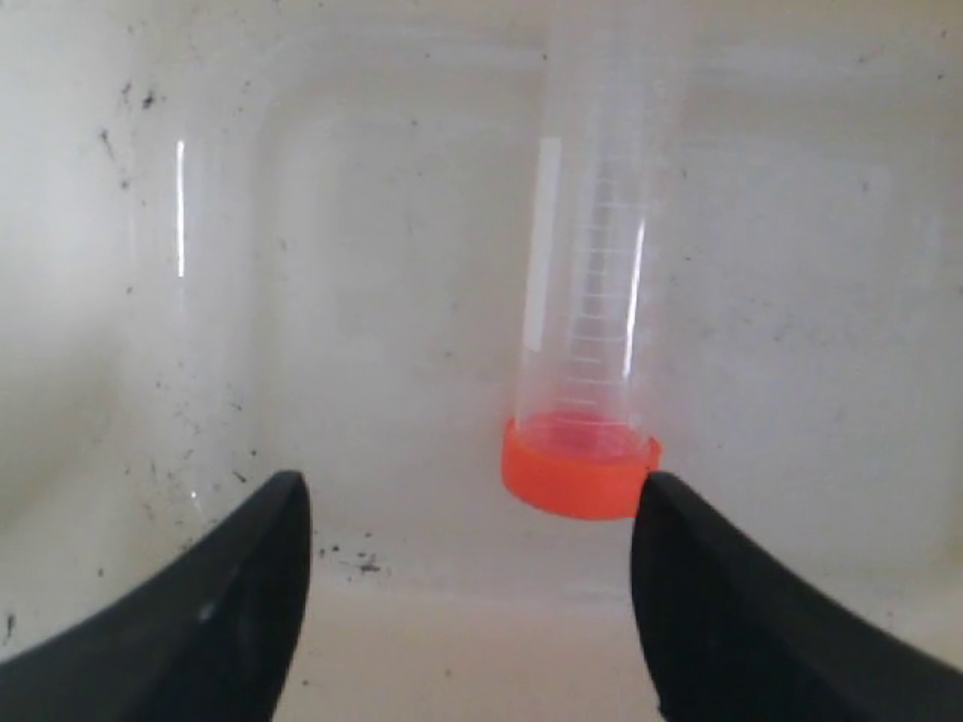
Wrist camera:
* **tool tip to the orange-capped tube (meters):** 0.055
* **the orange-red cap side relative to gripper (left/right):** right
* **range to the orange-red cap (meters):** 0.158
